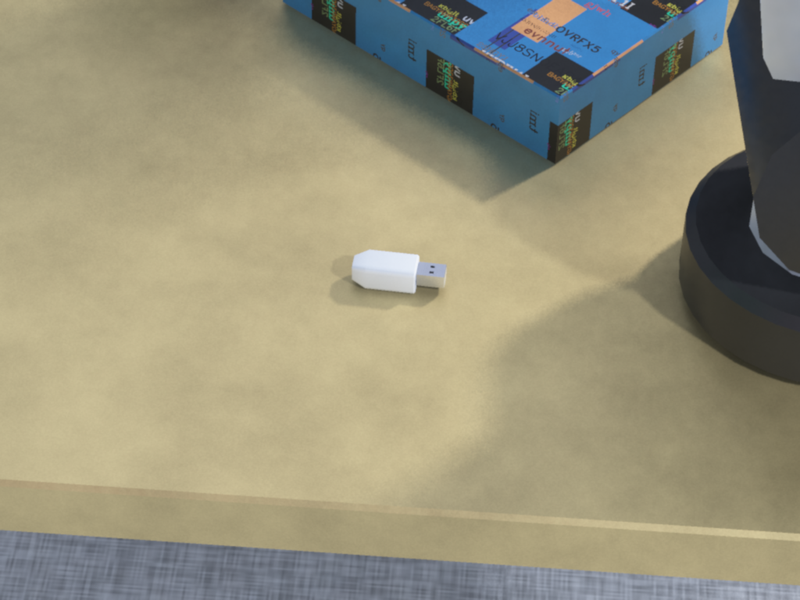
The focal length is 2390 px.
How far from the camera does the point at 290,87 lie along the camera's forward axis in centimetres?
110.4

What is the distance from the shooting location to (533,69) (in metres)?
1.055

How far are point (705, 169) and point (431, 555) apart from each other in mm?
241

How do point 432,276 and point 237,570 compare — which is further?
point 237,570

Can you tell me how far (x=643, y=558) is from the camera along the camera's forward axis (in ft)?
3.039

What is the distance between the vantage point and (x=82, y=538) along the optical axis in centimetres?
202.9

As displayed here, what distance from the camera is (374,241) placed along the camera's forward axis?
102.9 cm

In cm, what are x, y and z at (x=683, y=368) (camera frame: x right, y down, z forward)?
(11.6, 2.8, 97.6)

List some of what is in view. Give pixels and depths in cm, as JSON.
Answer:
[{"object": "plug", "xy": [396, 272], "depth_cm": 99.7}]

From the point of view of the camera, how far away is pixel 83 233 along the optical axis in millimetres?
1028

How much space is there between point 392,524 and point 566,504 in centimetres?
6.7

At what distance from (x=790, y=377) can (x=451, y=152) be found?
19.7cm

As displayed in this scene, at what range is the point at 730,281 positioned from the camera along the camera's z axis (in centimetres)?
96.3

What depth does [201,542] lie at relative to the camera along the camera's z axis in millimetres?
939

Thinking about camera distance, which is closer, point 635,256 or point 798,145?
point 798,145

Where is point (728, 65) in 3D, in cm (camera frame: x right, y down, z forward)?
(15.4, -11.0, 112.2)

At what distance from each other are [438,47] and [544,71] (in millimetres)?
56
